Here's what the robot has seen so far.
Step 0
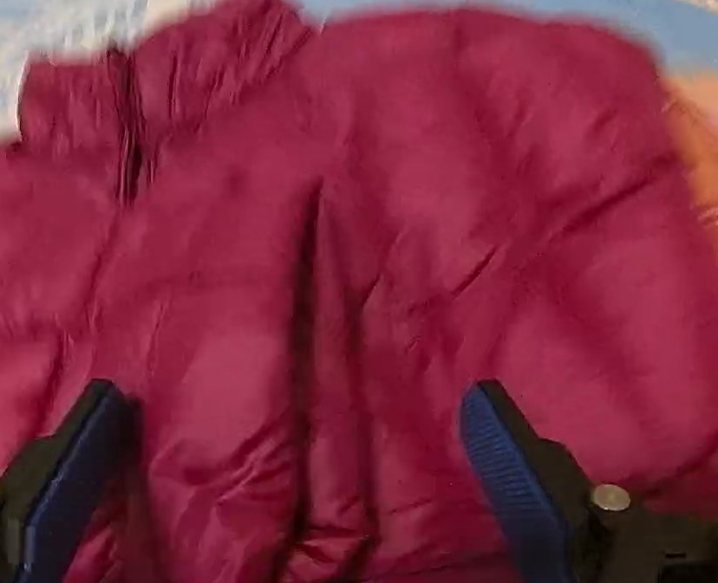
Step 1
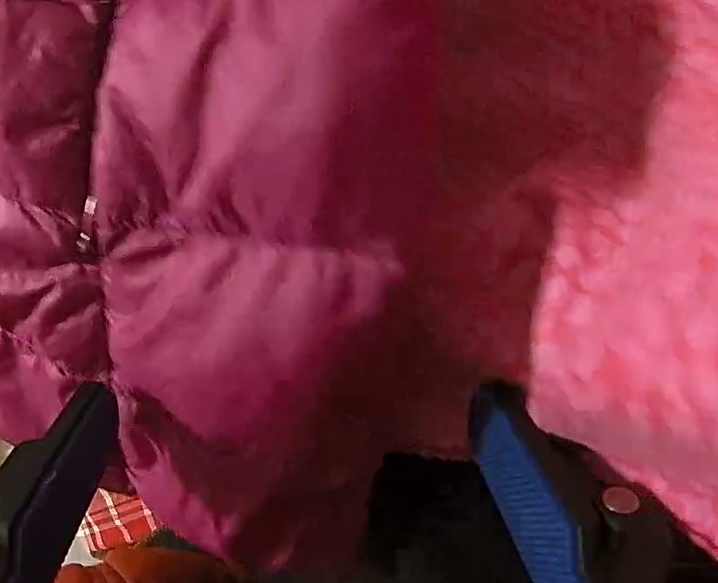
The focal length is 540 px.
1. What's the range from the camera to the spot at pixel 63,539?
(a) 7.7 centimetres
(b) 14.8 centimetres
a
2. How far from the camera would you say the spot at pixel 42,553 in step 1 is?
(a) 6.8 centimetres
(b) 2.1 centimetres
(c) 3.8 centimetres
a
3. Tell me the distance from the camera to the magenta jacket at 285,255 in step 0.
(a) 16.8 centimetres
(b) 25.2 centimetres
a
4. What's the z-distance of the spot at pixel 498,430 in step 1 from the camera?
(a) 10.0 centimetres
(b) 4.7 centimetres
a
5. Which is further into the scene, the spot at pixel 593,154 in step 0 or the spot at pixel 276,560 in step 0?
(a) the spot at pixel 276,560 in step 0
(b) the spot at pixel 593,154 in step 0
b
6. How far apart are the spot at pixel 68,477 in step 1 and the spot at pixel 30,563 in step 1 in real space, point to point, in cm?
2.2 centimetres.
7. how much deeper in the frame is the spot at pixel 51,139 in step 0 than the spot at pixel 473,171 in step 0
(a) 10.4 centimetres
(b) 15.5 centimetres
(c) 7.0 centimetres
c
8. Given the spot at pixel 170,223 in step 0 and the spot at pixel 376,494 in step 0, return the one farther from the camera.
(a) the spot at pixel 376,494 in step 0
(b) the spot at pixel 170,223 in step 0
b
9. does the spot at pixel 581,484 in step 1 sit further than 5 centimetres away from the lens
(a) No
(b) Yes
b
